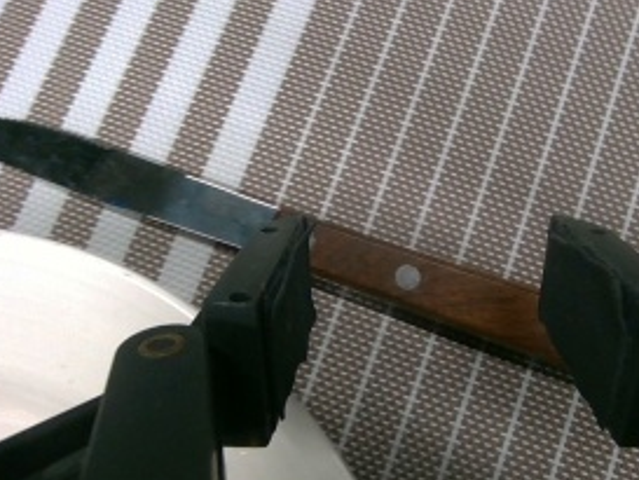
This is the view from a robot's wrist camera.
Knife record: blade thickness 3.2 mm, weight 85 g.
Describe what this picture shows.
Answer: A knife with a brown handle lies on a striped woven surface beside a white rounded dish, with black gripper fingers in the foreground.
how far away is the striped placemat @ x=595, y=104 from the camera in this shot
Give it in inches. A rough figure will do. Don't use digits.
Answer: five inches
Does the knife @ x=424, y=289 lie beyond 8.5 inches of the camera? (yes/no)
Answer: no
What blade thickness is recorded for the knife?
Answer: 3.2 mm
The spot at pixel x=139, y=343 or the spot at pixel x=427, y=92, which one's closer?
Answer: the spot at pixel x=139, y=343
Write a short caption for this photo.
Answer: Black gripper fingers hover around a knife on a striped woven mat.
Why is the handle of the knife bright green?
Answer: The knife's handle isn't green; it is brown and looks like wood.
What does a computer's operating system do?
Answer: It manages the computer's hardware and lets other programs run on it.
